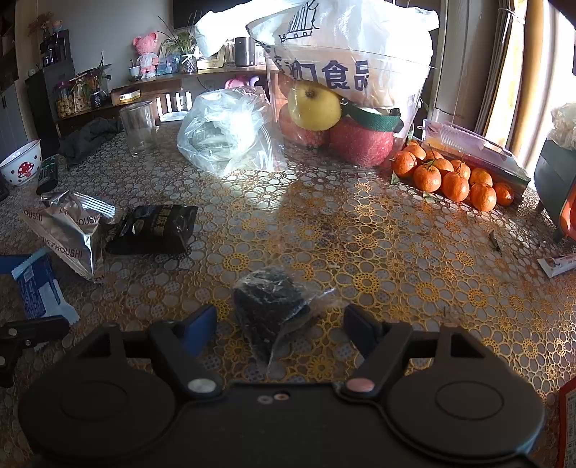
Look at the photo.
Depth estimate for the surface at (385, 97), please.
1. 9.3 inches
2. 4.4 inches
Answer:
1
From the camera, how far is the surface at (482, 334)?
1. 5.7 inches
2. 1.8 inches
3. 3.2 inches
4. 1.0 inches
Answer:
1
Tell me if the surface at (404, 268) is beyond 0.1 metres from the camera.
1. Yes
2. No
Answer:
1
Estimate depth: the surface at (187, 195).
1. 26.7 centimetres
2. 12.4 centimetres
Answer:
1
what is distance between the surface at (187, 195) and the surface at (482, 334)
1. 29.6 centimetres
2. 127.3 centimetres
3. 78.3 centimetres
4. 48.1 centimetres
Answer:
1
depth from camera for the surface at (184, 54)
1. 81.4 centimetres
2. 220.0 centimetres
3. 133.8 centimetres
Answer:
3
